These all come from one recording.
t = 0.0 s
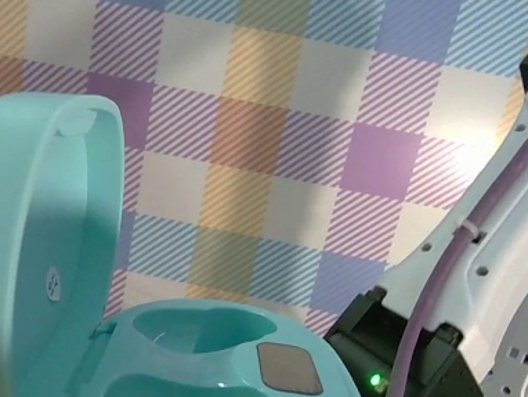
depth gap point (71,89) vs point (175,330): 0.618 m
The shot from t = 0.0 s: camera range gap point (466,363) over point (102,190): 0.178 m
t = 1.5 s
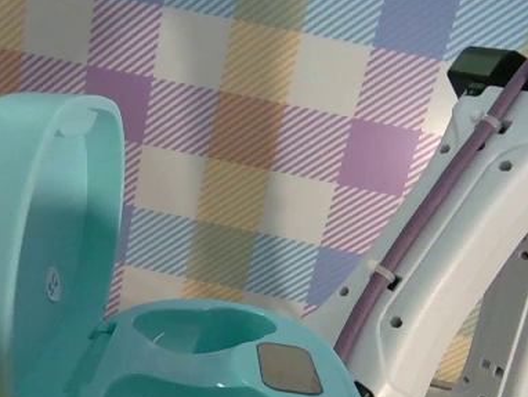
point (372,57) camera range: 0.707 m
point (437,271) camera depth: 0.267 m
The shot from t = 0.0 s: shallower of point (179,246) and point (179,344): Point (179,344)
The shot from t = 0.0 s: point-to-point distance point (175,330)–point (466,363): 0.220 m
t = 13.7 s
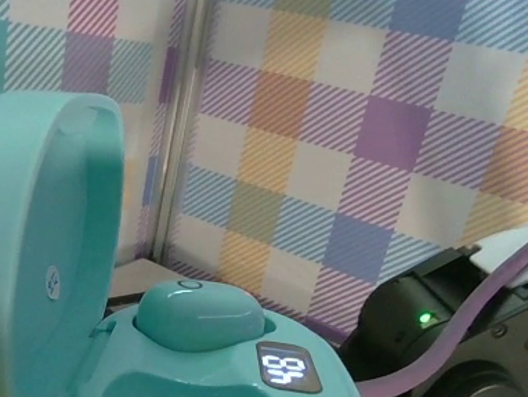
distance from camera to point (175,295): 0.082 m
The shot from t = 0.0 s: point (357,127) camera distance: 0.725 m
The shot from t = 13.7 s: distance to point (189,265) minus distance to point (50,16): 0.333 m
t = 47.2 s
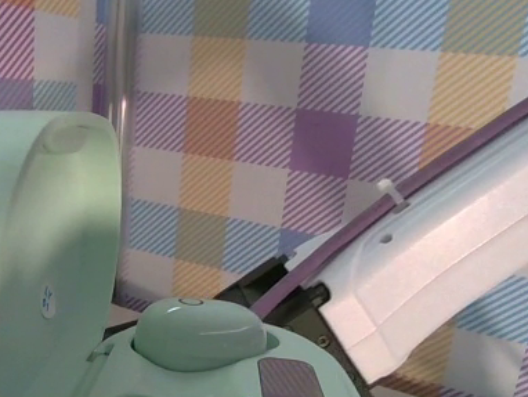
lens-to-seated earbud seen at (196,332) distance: 0.080 m
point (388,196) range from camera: 0.263 m
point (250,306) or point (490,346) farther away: Point (490,346)
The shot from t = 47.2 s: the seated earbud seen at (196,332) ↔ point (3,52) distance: 0.690 m
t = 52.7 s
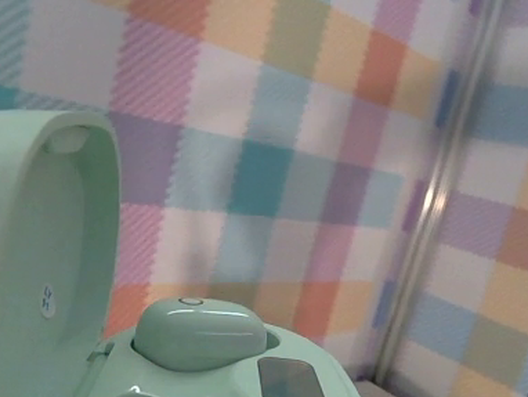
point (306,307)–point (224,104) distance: 0.343 m
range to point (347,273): 0.851 m
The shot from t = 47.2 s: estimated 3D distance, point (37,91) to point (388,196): 0.608 m
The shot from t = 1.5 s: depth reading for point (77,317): 0.089 m
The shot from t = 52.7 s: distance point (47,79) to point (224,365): 0.443 m
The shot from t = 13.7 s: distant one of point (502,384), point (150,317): Point (502,384)
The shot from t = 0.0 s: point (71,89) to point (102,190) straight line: 0.673 m
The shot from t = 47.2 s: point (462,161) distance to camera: 0.267 m
